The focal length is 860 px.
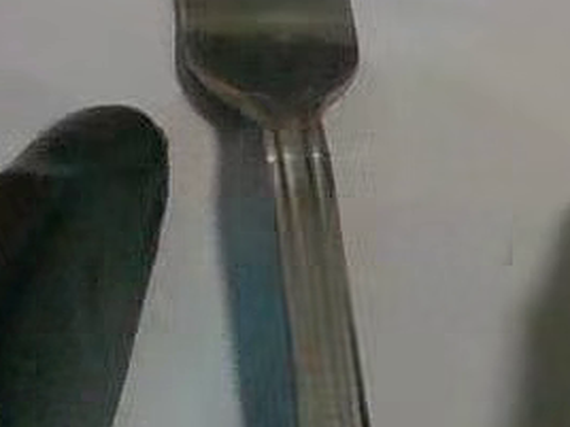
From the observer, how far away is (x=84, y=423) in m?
0.081

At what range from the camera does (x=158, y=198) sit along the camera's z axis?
0.095m

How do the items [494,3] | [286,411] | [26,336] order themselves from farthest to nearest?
[494,3]
[286,411]
[26,336]

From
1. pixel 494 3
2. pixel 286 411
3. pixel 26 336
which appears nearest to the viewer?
pixel 26 336

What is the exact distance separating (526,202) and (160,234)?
1.89 inches

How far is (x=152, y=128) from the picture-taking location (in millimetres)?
95

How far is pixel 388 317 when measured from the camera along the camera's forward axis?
0.106 m

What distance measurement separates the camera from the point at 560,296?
0.108 m

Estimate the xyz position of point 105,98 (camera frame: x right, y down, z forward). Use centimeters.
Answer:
(-2.4, -1.6, 11.7)

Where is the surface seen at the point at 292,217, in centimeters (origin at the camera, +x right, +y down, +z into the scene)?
(0.1, 0.0, 9.9)

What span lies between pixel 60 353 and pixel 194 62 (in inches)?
1.83

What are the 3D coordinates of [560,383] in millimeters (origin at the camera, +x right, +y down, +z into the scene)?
(33, 20, 103)

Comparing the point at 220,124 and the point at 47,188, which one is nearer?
the point at 47,188

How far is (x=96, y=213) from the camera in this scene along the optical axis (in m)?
0.081

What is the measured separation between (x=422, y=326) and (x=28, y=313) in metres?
0.051

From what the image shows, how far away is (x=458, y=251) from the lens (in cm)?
11.0

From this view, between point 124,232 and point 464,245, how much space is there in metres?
0.045

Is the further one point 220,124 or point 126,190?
point 220,124

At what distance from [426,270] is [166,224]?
0.033m

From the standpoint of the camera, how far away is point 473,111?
0.390ft

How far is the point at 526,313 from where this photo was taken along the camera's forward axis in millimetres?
106

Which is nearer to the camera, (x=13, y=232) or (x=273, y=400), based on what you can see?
(x=13, y=232)

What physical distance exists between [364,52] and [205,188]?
3.1 centimetres
